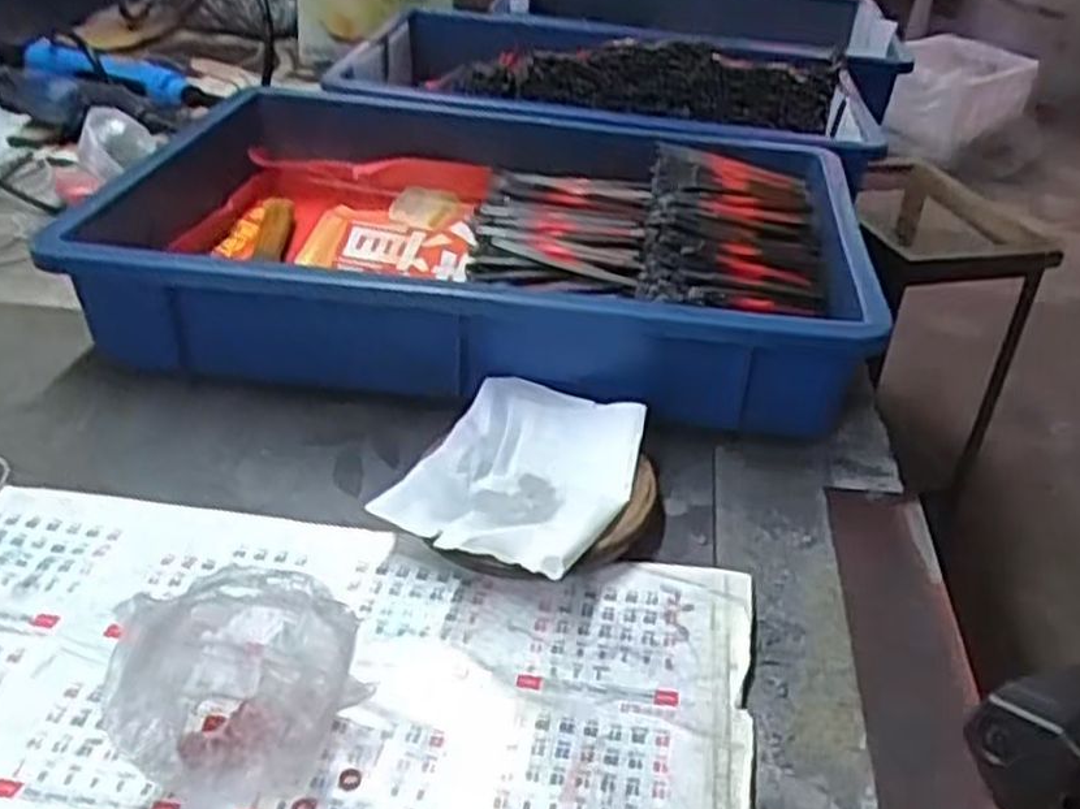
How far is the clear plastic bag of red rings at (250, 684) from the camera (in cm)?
33.3
